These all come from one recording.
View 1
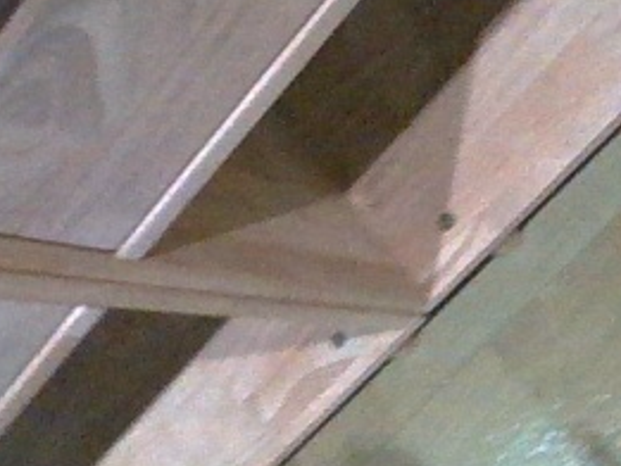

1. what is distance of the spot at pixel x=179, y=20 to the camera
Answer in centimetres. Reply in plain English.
The depth is 39.0 centimetres.
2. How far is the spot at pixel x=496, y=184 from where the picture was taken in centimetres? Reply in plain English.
Depth: 75.3 centimetres.
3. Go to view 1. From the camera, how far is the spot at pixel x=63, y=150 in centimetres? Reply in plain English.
Estimated at 41.0 centimetres.
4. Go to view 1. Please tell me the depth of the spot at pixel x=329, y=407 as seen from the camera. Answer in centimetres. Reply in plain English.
Depth: 82.8 centimetres.
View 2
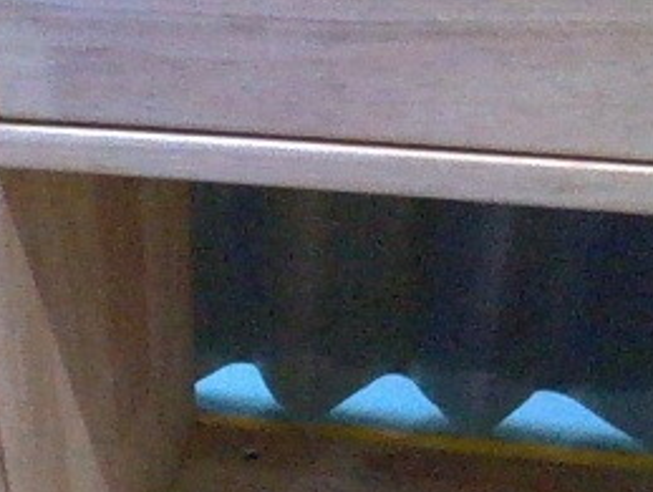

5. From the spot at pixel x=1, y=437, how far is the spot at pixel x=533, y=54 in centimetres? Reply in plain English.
Close to 29.4 centimetres.
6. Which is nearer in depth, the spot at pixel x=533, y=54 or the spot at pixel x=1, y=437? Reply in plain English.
The spot at pixel x=533, y=54 is closest.
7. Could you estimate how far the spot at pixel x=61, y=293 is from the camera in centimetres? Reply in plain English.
It's 46.4 centimetres away.
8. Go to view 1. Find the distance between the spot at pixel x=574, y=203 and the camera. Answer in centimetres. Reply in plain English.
Somewhere near 76.3 centimetres.
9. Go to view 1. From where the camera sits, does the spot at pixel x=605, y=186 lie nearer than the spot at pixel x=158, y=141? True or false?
False.
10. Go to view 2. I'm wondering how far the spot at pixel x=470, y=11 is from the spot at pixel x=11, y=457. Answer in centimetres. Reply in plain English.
About 29.3 centimetres apart.
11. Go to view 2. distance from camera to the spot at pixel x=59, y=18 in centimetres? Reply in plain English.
The camera is 36.8 centimetres from the spot at pixel x=59, y=18.
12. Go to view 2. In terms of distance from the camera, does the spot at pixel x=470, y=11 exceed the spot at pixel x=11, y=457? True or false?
False.
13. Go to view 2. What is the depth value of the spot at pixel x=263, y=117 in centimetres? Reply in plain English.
Its depth is about 36.9 centimetres.
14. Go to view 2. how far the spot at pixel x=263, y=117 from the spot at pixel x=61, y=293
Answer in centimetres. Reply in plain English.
Around 15.5 centimetres.
